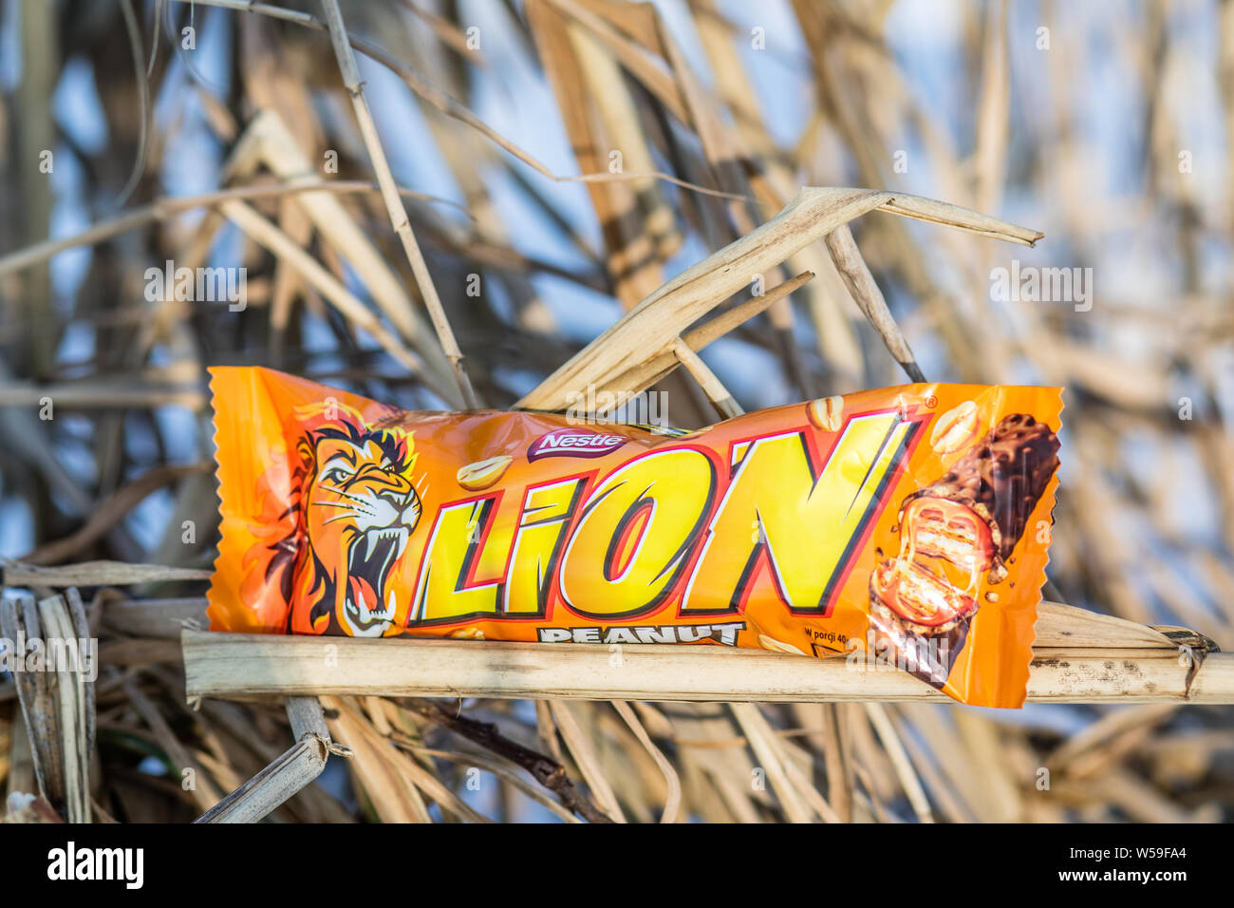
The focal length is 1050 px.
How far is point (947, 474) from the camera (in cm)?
18.1
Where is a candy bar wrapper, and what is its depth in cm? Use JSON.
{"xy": [646, 522], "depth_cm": 19.0}
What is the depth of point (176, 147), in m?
0.283
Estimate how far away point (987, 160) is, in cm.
24.3
